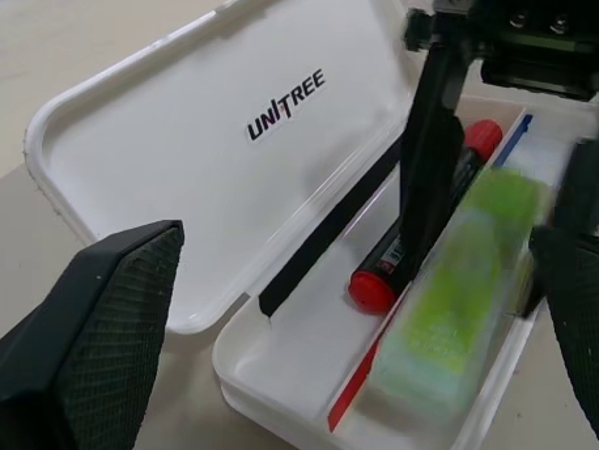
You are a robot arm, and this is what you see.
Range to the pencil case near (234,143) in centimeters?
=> Around 19.8cm.
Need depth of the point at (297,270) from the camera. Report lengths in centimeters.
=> Looks like 20.6cm.
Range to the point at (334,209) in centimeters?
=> Approximately 22.4cm.
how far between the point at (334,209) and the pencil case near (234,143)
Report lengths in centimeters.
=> Roughly 5.3cm.
